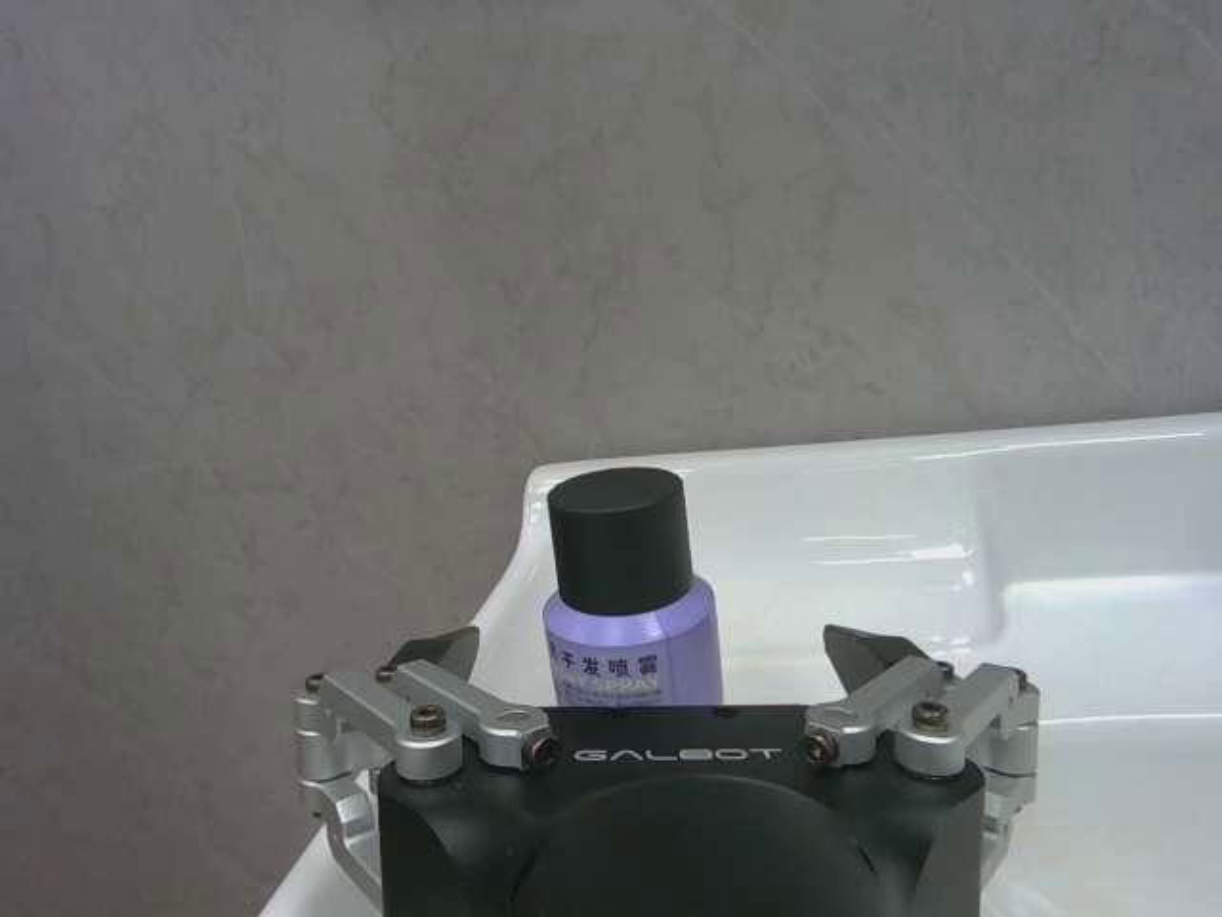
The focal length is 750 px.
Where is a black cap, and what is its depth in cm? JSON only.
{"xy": [621, 549], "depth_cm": 17.0}
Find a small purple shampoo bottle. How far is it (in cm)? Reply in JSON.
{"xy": [631, 621], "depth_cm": 17.3}
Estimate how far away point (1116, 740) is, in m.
0.26
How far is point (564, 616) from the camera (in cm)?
18.1
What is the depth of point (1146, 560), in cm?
32.7
